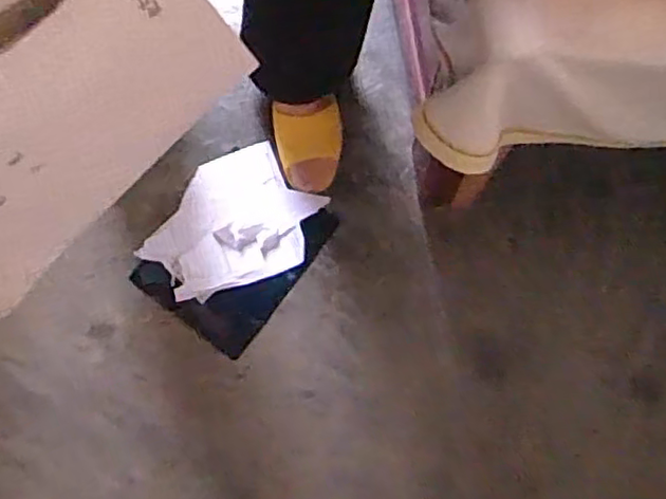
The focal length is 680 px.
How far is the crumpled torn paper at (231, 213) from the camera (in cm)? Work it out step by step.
Opposite edges: (285, 182), (176, 299)
Actual size ≈ 23.0 cm
Apparent size = √((285 - 176)² + (299 - 182)²) = 160 px
Distance = focal length × actual size / apparent size = 680 × 23.0 / 160 = 97.8 cm
